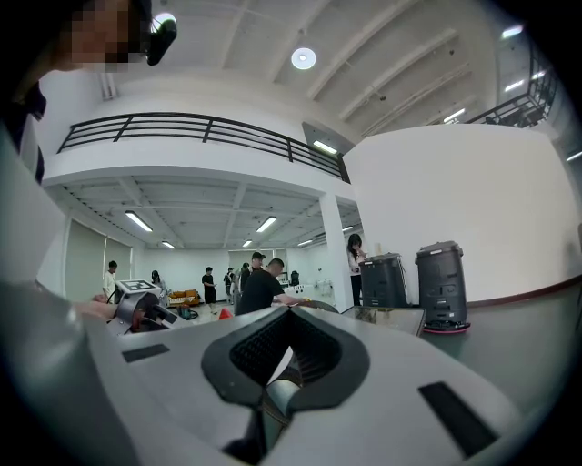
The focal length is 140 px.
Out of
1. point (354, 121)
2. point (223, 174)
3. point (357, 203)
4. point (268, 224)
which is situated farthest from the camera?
point (354, 121)

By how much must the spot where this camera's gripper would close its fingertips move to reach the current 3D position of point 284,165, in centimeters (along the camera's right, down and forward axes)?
(-9.7, -114.9, 183.1)

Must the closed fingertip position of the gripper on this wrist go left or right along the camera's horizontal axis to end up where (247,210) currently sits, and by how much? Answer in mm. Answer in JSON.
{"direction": "left", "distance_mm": 877}

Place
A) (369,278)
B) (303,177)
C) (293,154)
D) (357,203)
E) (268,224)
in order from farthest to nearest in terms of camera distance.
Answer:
1. (268,224)
2. (357,203)
3. (293,154)
4. (303,177)
5. (369,278)

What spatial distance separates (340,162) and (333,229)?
205.1 centimetres

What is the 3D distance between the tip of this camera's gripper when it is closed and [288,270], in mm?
5308

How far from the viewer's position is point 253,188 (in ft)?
7.44

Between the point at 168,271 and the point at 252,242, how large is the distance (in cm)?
360.9

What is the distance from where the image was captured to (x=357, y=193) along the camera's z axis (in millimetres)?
2713

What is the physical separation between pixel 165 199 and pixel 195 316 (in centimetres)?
327.0

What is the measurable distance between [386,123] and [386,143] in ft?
11.61

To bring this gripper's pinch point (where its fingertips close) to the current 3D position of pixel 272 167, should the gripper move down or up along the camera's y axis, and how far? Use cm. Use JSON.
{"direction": "up", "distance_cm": 105.2}

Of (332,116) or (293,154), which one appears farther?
(332,116)

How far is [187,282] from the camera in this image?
14.695ft

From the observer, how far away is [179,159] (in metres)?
1.17

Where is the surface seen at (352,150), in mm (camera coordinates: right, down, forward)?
(1452, -2052, 2768)

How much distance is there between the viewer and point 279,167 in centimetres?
188.5

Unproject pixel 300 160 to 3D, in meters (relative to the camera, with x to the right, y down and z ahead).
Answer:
(0.178, -1.435, 2.363)

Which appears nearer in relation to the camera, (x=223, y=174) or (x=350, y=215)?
(x=223, y=174)

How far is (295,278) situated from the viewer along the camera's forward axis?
5.32 m

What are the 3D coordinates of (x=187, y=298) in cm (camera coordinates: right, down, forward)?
(-386.8, 227.7, 417.5)

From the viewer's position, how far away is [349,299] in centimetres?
195.7

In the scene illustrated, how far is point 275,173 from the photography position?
5.929 feet

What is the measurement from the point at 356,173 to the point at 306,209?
1487 millimetres

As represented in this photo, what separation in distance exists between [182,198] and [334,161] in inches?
134.81

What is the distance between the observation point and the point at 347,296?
1956 millimetres

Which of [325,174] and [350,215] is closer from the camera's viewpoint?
[325,174]
